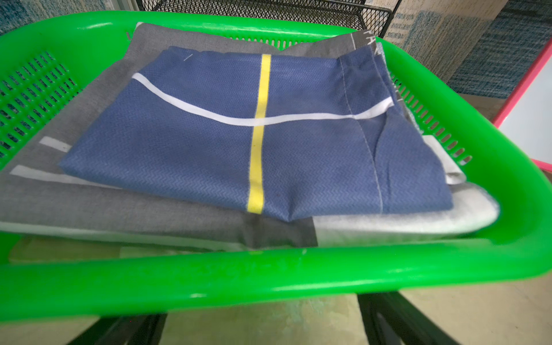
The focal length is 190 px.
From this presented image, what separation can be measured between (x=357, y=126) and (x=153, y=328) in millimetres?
143

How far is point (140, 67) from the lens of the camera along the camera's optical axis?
16.6cm

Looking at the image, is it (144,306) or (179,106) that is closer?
(144,306)

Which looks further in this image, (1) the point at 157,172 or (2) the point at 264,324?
(2) the point at 264,324

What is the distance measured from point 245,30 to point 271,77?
2.64 inches

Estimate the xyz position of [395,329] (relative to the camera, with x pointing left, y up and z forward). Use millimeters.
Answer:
(-49, -59, 75)

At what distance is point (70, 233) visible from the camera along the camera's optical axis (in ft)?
0.31

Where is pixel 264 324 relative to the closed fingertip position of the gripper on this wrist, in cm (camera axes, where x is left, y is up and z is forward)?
(0.3, -5.3, 4.1)

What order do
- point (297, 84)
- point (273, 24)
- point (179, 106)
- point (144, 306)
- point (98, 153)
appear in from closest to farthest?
point (144, 306), point (98, 153), point (179, 106), point (297, 84), point (273, 24)

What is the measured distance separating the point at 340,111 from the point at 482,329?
7.32 inches

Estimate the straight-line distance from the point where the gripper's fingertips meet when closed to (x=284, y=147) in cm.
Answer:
6.6

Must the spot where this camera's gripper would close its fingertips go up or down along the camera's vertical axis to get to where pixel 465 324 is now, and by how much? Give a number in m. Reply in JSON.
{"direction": "down", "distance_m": 0.060}

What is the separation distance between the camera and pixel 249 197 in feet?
0.32

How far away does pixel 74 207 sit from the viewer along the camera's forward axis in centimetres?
9.5

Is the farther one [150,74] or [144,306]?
[150,74]

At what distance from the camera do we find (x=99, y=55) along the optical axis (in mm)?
181

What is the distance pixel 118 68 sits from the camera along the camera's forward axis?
159 mm

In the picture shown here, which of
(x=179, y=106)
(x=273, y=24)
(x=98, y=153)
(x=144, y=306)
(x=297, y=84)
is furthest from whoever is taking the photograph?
(x=273, y=24)

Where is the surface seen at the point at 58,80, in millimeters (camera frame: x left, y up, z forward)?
(184, 71, 168)

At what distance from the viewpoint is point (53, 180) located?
101 millimetres

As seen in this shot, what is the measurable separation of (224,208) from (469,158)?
7.18 inches

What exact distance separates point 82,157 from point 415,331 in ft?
0.52

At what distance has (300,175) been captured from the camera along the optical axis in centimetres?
10.3

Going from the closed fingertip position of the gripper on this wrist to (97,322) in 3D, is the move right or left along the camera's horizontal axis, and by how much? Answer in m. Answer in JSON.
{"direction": "left", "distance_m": 0.056}

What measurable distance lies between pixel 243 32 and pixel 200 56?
0.178 feet

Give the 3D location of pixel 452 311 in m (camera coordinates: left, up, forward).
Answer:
(-0.142, -0.104, 0.149)

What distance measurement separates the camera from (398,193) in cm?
9.3
